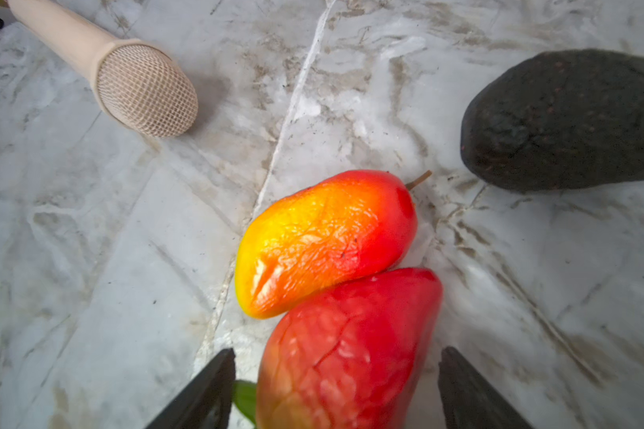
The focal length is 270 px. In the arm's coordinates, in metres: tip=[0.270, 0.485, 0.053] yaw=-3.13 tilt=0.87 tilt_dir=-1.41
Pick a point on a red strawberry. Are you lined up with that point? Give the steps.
Red strawberry: pixel (354, 324)
Where the gripper would land if it went straight down: (335, 361)
Offset right in the picture ≈ 0.009 m
Offset up in the picture ≈ 0.011 m
Picture right, in the arm's axes = (cos(yaw), sin(yaw)) = (cos(-3.13), sin(-3.13)) = (-1.000, -0.012)
Picture up, in the arm's axes = (-sin(yaw), cos(yaw)) = (0.012, -1.000)
Move = offset right · picture right + offset up · picture up = 0.009 · (-1.000, -0.012) + 0.011 · (0.012, -1.000) = (-0.009, -0.011) m
Target = tip + move = (0.270, 0.485) + (-0.009, -0.011) = (0.261, 0.474) m
Distance to move = √((-0.009)² + (-0.011)²) = 0.014 m
Lined up (within 0.02 m)? 0.014 < 0.02, so yes
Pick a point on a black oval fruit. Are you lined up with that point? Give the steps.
Black oval fruit: pixel (593, 119)
Where the gripper would land if it went straight down: (335, 361)
Offset right in the picture ≈ 0.094 m
Offset up in the picture ≈ 0.072 m
Picture right, in the arm's axes = (cos(yaw), sin(yaw)) = (cos(-3.13), sin(-3.13)) = (-1.000, -0.012)
Picture up, in the arm's axes = (-sin(yaw), cos(yaw)) = (0.012, -1.000)
Move = offset right · picture right + offset up · picture up = 0.094 · (-1.000, -0.012) + 0.072 · (0.012, -1.000) = (-0.093, -0.073) m
Target = tip + move = (0.270, 0.485) + (-0.093, -0.073) = (0.177, 0.412) m
Distance to move = √((-0.093)² + (-0.073)²) = 0.118 m
Lined up (within 0.02 m)? 0.118 ≥ 0.02, so no
